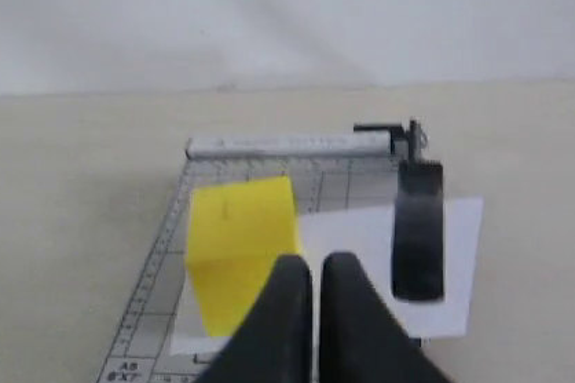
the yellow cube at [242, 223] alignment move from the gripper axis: 1.5 inches to the left and 4.5 inches down
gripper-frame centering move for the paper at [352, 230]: 1.1 inches to the right and 6.0 inches down
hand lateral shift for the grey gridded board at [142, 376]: 3.7 inches to the left
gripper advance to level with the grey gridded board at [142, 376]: 8.0 inches
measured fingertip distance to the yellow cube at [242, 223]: 10.4 inches
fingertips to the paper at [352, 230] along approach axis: 11.5 inches
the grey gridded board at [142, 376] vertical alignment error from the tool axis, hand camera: 7.5 inches down
